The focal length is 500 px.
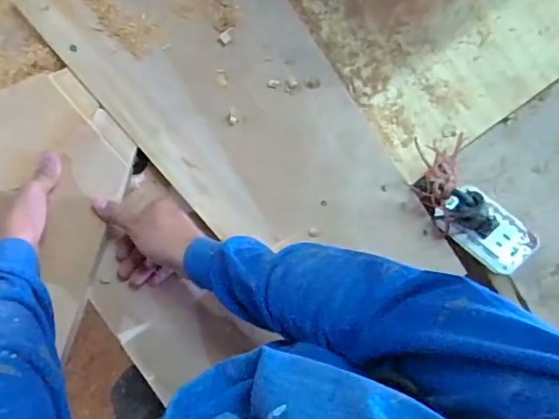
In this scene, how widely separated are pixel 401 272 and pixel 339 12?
14.99 inches

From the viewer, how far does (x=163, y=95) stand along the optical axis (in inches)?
23.74

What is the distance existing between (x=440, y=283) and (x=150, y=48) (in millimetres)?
442

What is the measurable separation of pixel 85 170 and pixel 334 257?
30.7 cm

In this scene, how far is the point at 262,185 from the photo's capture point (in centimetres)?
61.7

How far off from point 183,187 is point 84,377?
94.3 cm

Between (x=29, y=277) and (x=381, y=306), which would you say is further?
(x=29, y=277)

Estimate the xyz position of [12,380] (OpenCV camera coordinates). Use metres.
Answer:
(-0.218, 0.140, 0.388)

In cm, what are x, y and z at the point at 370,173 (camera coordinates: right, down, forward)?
(11.0, -4.3, 62.3)

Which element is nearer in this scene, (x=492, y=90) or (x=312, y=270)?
(x=312, y=270)

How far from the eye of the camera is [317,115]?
0.621 m

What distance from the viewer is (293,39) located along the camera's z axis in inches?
24.22

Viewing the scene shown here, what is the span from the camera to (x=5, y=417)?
14.24 inches

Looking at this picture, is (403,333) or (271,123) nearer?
(403,333)

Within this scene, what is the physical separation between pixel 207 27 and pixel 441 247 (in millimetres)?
388

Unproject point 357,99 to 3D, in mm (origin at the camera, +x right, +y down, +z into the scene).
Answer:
(95, -135, 641)

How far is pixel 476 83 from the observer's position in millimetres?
651

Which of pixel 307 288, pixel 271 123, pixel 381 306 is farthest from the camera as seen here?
pixel 271 123

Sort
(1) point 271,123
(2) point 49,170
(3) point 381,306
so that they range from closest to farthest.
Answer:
(3) point 381,306
(2) point 49,170
(1) point 271,123

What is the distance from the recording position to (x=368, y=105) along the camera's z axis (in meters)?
0.645

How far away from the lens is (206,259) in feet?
1.603

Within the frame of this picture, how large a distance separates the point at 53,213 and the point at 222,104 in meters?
0.235

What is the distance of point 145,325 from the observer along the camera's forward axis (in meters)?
0.598
